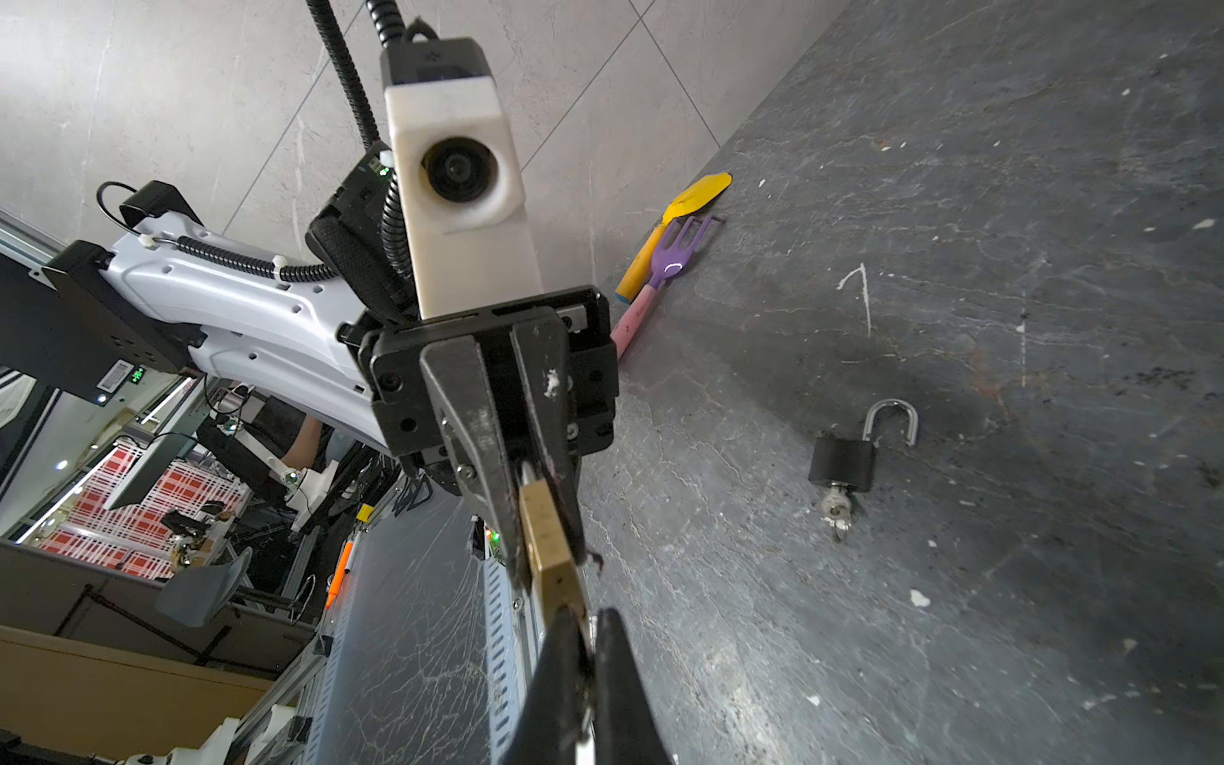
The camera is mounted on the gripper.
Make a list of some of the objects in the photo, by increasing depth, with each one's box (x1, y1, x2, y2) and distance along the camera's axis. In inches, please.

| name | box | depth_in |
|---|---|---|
| black padlock | [808, 437, 876, 492] | 10.1 |
| purple plastic fork | [612, 215, 722, 359] | 20.4 |
| yellow plastic spoon | [616, 173, 732, 303] | 21.8 |
| gray chair | [155, 548, 300, 627] | 89.0 |

